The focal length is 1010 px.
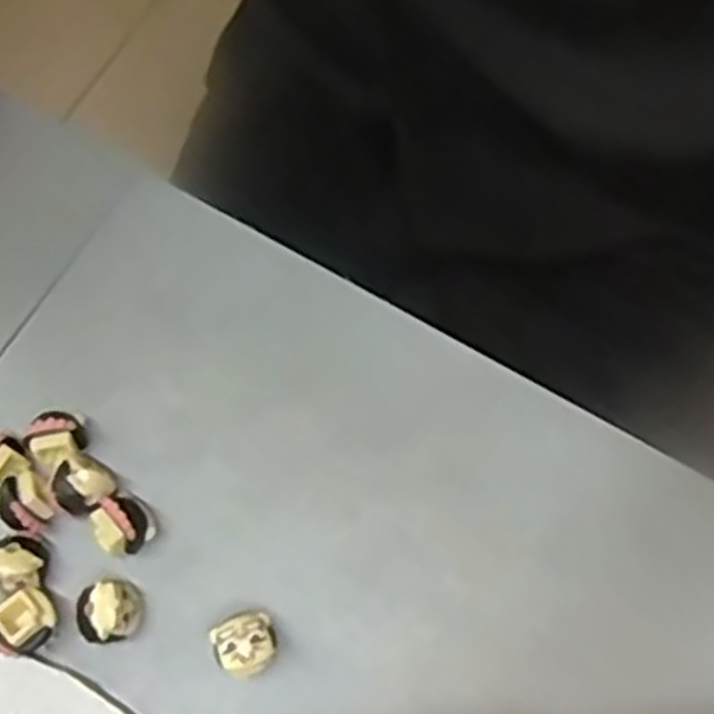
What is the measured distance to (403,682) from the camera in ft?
0.854

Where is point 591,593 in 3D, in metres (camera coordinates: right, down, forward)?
(0.064, 0.065, 0.272)

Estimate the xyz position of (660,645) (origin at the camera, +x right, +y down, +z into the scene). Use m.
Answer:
(0.081, 0.077, 0.266)

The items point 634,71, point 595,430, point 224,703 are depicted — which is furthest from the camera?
point 634,71

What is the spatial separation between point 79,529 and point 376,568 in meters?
0.082

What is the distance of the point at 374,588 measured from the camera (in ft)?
0.887

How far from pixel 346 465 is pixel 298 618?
1.76 inches

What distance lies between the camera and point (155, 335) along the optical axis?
0.300 meters

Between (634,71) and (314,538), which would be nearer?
(314,538)

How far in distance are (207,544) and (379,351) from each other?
0.242 feet

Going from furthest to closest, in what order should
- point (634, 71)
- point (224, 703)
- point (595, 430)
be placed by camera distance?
point (634, 71), point (595, 430), point (224, 703)

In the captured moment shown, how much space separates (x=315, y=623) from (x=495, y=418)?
0.076 m

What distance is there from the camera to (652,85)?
0.327m

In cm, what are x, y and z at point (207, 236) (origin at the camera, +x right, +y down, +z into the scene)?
(-4.5, -3.6, 30.9)

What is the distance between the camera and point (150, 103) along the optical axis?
129.9cm

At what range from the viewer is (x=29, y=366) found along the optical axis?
0.297 m

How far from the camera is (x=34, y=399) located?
0.293m

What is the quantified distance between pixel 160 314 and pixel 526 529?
4.89 inches

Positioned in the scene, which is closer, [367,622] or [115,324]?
[367,622]

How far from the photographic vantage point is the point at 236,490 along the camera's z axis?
0.281m

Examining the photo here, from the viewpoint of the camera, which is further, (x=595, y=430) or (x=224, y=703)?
(x=595, y=430)

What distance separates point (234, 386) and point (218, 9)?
1134mm

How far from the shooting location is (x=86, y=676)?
26.1 centimetres
